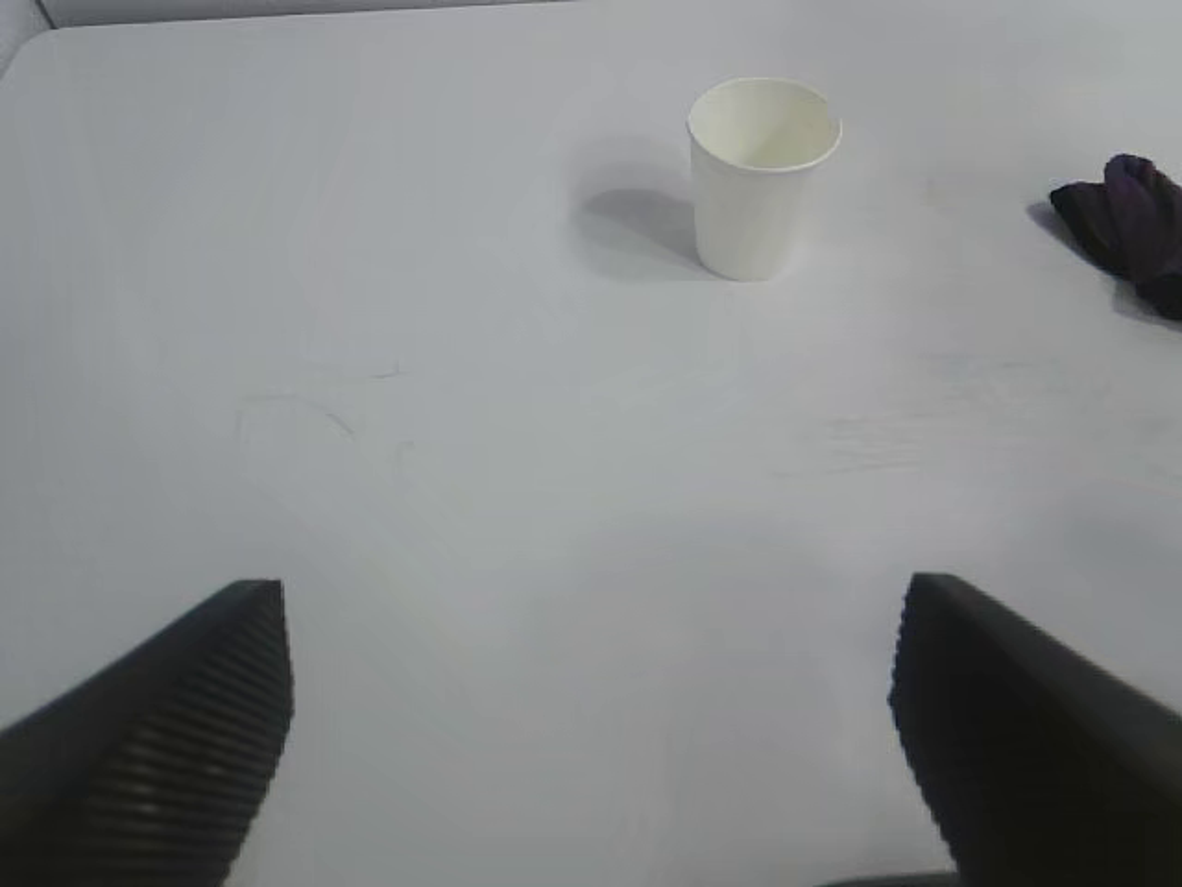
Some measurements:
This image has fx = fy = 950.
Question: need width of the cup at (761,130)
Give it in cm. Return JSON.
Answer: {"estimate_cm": 5.7}

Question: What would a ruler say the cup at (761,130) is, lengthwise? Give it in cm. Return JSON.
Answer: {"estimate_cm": 9.9}

